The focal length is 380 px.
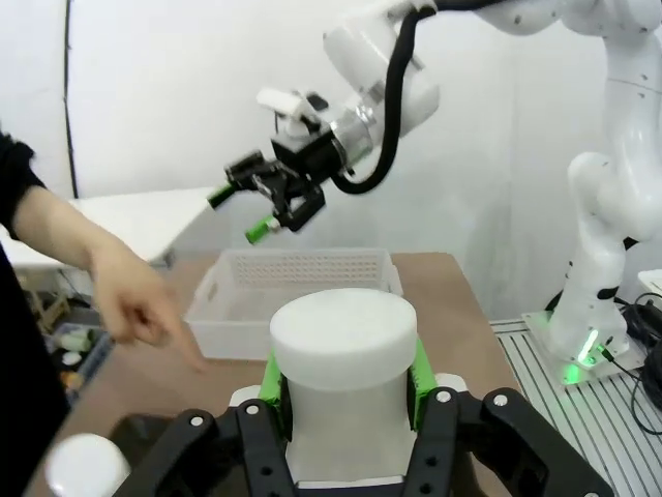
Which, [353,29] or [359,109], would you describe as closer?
[353,29]

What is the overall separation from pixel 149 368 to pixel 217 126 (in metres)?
1.092

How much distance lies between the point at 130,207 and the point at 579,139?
1.687 meters

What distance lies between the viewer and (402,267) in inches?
28.53

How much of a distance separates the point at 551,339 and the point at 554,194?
35.96 inches

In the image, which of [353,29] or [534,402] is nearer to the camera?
[353,29]

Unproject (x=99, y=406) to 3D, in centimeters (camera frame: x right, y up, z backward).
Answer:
(-30.4, -20.1, -39.9)

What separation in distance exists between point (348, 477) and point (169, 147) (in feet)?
4.958

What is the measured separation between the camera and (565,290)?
0.641m

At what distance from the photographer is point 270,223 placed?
426 millimetres

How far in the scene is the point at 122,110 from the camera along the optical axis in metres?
1.328

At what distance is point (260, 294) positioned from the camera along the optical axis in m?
0.645

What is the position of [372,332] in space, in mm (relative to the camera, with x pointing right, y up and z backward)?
(14, -26, -121)

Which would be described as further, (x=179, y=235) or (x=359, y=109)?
(x=179, y=235)

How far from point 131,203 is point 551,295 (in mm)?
1792

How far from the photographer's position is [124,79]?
4.170 ft

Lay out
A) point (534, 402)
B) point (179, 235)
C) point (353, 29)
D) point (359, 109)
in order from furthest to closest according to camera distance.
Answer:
point (179, 235)
point (534, 402)
point (359, 109)
point (353, 29)

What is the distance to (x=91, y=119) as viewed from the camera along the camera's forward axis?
1350 millimetres

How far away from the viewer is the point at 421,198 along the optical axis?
1390mm

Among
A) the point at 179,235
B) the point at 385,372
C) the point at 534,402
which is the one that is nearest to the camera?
the point at 385,372

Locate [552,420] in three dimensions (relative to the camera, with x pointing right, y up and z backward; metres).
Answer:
(0.383, -0.287, -0.521)

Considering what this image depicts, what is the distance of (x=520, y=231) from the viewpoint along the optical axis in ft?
4.654

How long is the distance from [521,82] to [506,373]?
1.162 m
